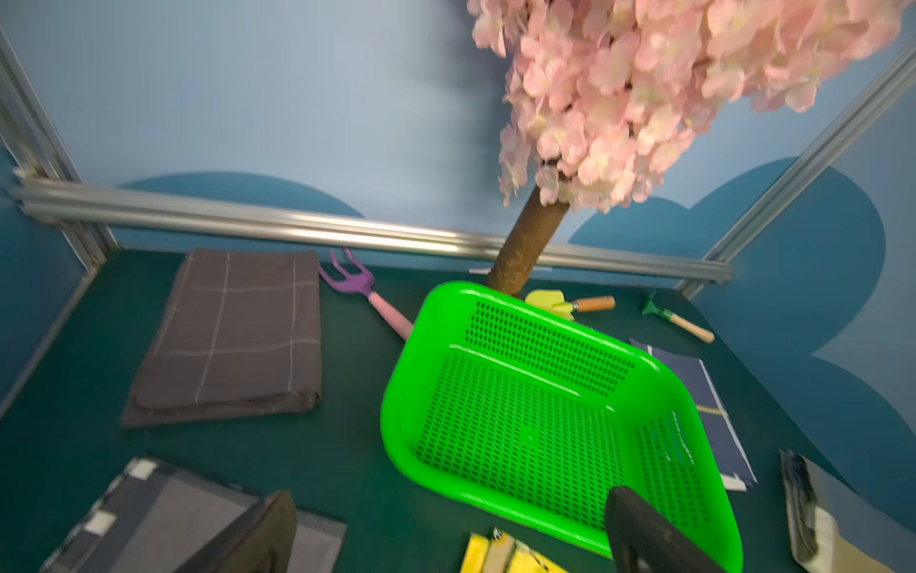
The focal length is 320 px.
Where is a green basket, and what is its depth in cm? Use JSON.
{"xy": [532, 414], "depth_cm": 43.1}
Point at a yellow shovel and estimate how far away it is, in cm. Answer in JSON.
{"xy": [555, 297], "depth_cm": 58.2}
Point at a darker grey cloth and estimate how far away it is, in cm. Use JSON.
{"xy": [233, 356], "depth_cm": 35.5}
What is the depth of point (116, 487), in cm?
27.0
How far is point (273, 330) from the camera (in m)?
0.38
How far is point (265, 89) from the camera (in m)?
0.37
